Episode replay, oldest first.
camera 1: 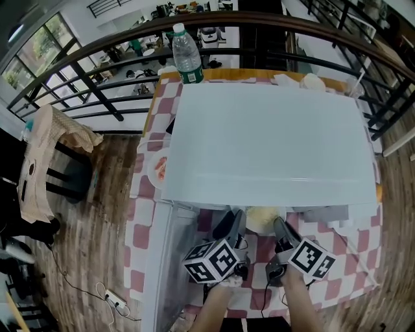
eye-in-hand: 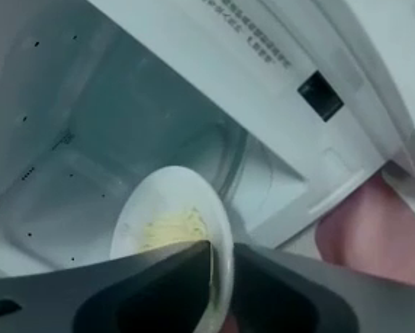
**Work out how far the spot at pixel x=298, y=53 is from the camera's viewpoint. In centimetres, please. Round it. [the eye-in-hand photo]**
7

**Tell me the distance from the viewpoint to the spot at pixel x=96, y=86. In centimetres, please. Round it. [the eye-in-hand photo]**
32

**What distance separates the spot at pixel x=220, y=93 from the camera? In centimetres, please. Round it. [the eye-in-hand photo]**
8

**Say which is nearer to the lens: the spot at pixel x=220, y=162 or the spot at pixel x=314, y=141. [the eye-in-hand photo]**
spot at pixel x=314, y=141

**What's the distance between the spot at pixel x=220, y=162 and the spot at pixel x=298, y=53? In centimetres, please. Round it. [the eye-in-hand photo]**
14

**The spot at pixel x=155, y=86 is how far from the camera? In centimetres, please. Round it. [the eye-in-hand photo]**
32

